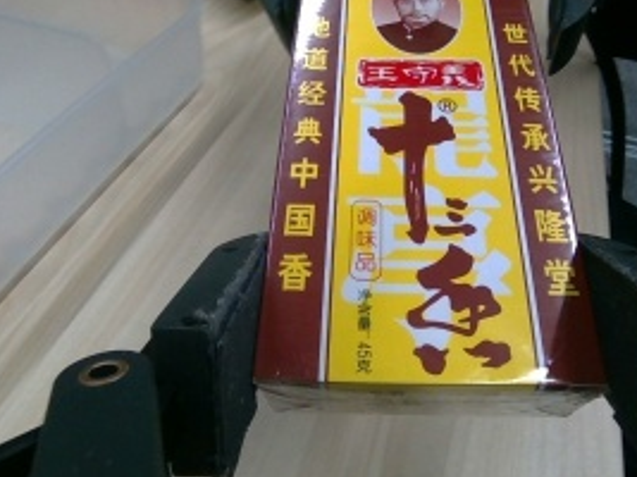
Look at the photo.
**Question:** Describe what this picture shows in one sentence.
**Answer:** A yellow and maroon box printed with Chinese characters sits between black gripper jaws above a light wood-grain surface, with a translucent plastic container off to the left.

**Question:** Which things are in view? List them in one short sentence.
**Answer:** A yellow and maroon box with Chinese writing, black gripper jaws, a translucent plastic container and a wooden-looking surface are in view.

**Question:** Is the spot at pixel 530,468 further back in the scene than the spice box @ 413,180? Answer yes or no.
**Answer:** yes

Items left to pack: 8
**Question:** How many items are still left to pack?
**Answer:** 8 items

